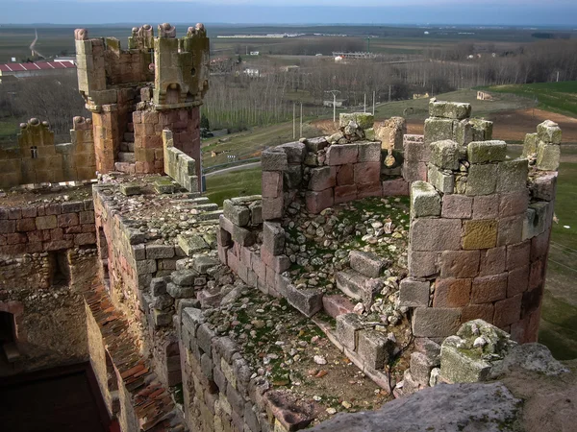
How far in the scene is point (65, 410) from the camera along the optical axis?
49.0ft

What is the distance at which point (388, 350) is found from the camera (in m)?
6.83

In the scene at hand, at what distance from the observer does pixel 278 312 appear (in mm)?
8398

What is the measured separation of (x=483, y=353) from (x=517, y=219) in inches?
68.9

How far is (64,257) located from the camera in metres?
15.9

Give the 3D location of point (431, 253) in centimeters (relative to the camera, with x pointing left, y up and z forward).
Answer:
(-142, -38, 673)

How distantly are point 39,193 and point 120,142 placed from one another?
92.6 inches

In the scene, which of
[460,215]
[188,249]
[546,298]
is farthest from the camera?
[546,298]

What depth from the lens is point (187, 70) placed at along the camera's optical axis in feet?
52.6

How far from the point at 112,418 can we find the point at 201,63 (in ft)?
27.6

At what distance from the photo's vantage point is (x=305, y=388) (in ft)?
22.4

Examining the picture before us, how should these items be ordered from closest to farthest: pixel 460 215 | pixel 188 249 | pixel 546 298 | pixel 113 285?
1. pixel 460 215
2. pixel 188 249
3. pixel 113 285
4. pixel 546 298

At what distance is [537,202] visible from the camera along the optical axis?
23.8ft

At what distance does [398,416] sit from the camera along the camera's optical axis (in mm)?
3498

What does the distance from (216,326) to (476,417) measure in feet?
17.0

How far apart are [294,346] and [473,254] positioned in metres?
2.25

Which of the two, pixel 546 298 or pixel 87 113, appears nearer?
pixel 546 298

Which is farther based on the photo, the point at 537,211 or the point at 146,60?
the point at 146,60

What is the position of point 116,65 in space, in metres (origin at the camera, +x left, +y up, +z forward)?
(4.37, 3.83, 17.22)

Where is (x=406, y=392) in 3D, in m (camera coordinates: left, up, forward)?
(-1.13, -1.70, 6.50)

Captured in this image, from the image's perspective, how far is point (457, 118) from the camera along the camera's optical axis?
27.0ft

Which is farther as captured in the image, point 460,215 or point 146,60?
point 146,60

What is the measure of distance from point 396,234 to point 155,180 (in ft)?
27.7
